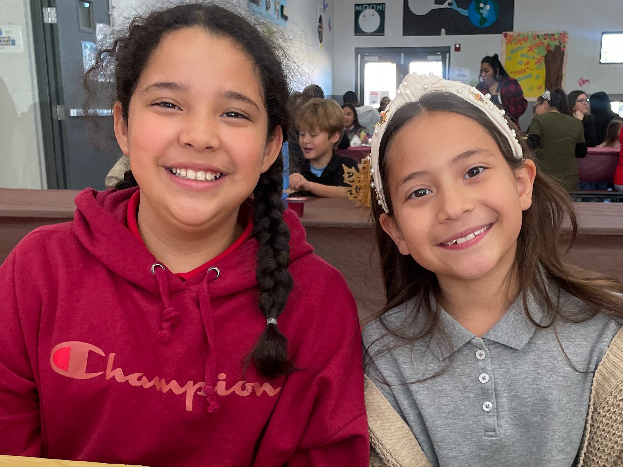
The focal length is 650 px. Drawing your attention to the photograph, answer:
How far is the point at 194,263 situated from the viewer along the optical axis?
106 cm

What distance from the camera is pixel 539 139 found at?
16.7 feet

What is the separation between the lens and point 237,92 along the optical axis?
0.96 metres

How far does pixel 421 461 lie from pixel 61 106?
415 cm

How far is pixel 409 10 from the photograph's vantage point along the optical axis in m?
10.4

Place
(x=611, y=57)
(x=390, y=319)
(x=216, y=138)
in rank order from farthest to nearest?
(x=611, y=57) > (x=390, y=319) > (x=216, y=138)

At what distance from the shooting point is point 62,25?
4.36 metres

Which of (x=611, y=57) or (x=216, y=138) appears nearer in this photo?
(x=216, y=138)

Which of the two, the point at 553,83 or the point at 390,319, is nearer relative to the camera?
the point at 390,319

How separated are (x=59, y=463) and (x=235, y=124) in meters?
0.54

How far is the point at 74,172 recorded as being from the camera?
4668mm

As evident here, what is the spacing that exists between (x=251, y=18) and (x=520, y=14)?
391 inches

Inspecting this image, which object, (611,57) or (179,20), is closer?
(179,20)

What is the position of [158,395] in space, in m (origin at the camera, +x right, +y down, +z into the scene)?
(-0.22, 0.23, 0.94)

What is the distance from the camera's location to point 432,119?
1.01 metres

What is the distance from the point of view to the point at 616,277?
6.35 feet

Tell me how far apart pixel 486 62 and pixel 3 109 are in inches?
209

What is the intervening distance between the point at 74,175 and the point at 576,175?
3.85 metres

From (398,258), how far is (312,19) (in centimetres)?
862

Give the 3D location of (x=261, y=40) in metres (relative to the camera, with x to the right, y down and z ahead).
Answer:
(-0.08, -0.31, 1.04)

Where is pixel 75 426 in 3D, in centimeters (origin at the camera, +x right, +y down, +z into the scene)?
(-34, 28, 96)

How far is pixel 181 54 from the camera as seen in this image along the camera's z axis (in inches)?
37.8

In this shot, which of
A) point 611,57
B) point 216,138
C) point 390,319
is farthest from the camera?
point 611,57
